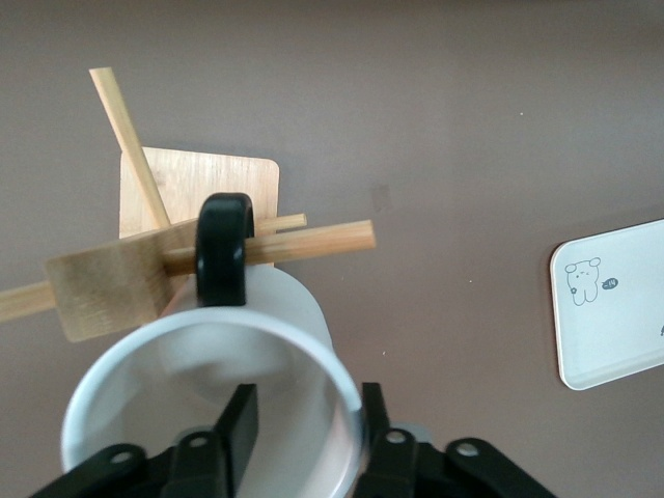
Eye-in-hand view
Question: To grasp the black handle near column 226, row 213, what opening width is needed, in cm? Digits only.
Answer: 1.4

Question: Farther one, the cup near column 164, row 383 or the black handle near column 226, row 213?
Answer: cup

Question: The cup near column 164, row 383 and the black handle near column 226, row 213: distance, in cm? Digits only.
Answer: 9.6

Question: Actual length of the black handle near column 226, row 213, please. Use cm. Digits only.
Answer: 3.8

